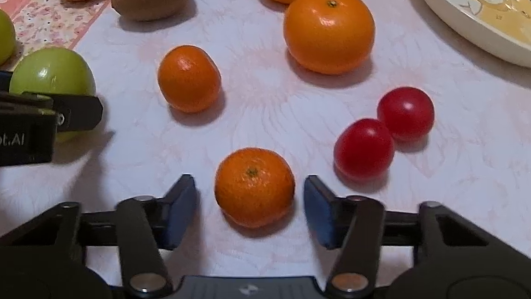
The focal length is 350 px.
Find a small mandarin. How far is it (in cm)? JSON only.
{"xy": [254, 186], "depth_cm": 14.3}
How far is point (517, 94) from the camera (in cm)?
20.5
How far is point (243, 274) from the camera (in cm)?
14.2
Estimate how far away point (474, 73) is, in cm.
21.9
